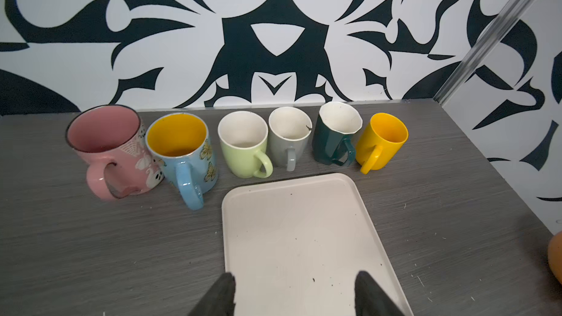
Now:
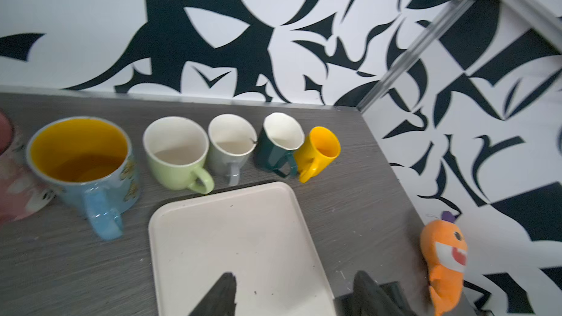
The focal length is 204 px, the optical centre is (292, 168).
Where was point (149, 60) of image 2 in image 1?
[226, 76]
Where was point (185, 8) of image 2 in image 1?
[251, 26]
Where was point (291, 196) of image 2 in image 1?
[352, 188]
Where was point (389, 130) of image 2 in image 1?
[481, 118]
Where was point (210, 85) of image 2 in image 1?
[274, 92]
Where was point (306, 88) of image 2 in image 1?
[368, 83]
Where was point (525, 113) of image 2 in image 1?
out of view
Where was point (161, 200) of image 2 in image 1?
[232, 185]
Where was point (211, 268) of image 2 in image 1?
[271, 249]
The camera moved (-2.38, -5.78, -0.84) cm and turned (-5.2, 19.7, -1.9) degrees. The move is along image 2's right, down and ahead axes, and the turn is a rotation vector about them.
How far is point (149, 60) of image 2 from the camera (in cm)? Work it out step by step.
Same point in image 1: (226, 76)
Lens distortion: small, but non-square pixels can throw off triangulation
Estimated depth ≈ 39.6 cm
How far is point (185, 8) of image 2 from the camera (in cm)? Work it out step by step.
Same point in image 1: (251, 26)
Lens distortion: small, but non-square pixels can throw off triangulation
Estimated depth ≈ 35.5 cm
